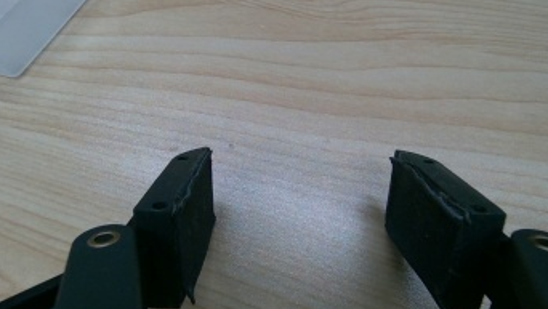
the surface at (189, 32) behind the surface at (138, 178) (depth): 4 cm
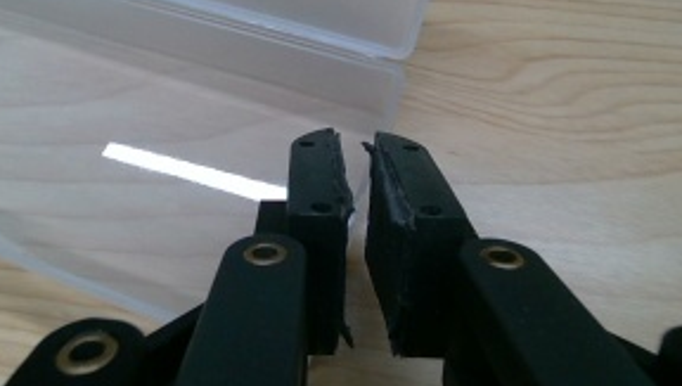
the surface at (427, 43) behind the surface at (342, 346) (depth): 3 cm
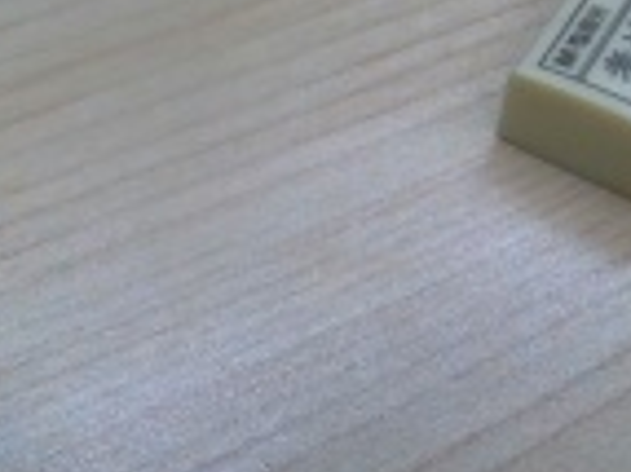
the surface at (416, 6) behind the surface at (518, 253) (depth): 2 cm
